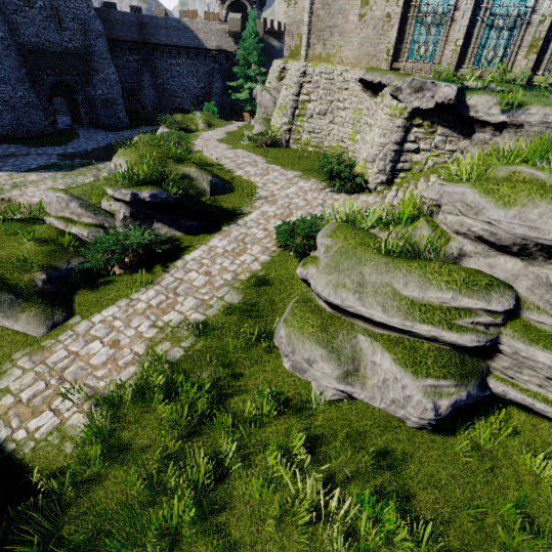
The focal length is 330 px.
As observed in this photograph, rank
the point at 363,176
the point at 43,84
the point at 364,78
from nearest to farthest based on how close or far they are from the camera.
the point at 363,176, the point at 364,78, the point at 43,84

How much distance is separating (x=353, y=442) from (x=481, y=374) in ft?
7.86

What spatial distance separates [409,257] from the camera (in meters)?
5.62

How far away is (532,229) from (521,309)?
1.37 m

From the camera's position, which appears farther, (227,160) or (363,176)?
(227,160)

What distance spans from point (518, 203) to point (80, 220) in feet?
36.7

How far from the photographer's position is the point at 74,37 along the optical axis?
100ft

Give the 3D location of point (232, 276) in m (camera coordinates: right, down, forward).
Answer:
(-1.11, -0.03, 8.74)

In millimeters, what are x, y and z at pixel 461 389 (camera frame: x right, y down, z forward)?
(2814, 1707, 4906)

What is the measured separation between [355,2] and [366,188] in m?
10.2

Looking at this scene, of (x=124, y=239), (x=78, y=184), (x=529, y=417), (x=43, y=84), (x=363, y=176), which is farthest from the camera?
(x=43, y=84)

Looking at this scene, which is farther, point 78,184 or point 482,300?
point 78,184

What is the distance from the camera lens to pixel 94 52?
1260 inches

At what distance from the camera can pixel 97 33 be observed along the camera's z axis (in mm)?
31744

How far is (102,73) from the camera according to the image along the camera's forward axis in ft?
108

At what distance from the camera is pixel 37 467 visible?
490 centimetres

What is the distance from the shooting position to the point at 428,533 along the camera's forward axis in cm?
435

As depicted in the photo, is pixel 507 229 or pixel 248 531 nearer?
pixel 248 531

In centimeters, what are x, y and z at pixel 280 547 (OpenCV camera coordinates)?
(7, 355, 449)

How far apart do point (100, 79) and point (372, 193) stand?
33655 mm

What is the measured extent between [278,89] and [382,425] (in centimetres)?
2070

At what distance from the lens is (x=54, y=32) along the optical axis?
29.2 meters

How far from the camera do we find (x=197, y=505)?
470 centimetres
